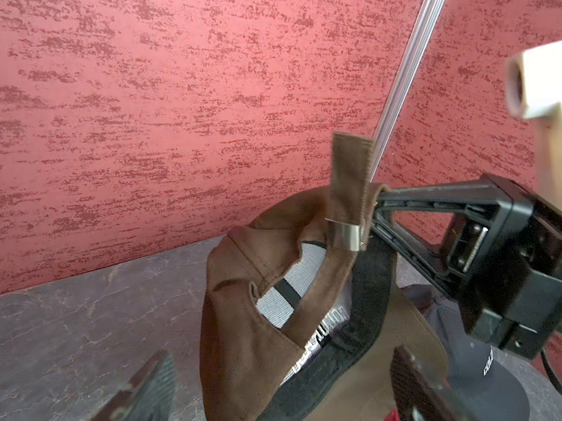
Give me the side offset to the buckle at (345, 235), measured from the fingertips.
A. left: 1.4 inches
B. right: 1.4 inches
B

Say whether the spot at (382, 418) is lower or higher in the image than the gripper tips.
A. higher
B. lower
B

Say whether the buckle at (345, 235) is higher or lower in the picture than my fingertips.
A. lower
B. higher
B

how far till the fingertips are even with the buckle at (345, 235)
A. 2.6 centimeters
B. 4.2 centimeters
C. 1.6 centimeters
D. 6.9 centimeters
D

